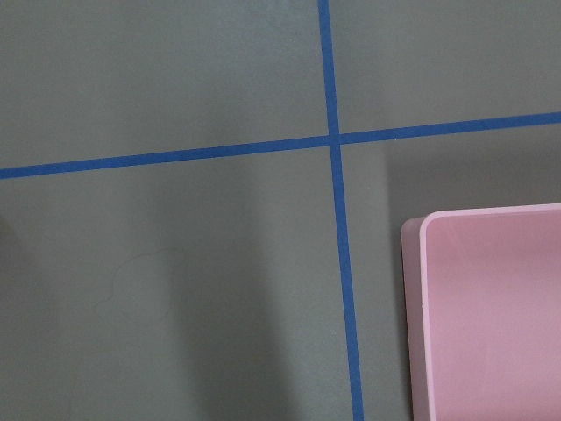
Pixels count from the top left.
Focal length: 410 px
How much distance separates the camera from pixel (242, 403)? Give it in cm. 40
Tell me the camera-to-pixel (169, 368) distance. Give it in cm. 40
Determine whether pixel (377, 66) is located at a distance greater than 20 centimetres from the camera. Yep.
